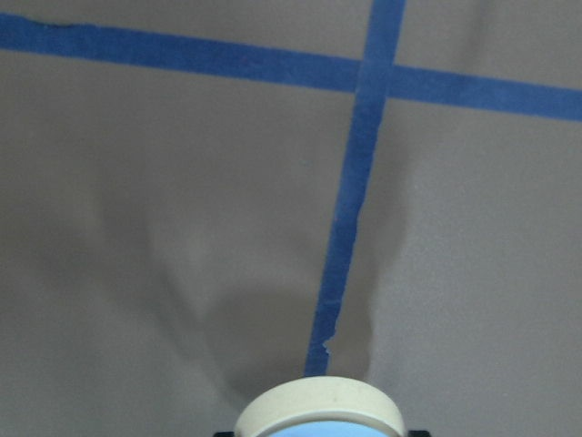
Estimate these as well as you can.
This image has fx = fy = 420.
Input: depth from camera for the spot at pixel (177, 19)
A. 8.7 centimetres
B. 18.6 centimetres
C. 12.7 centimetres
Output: C
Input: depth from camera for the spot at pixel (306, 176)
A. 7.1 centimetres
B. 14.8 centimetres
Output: B
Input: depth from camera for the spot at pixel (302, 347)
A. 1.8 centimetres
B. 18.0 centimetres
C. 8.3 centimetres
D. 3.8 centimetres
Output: B
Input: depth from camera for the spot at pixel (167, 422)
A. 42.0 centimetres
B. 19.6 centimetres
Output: B
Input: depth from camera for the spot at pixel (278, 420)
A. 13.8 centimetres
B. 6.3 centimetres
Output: A
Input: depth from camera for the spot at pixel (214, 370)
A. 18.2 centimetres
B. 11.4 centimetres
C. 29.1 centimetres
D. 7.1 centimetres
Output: A
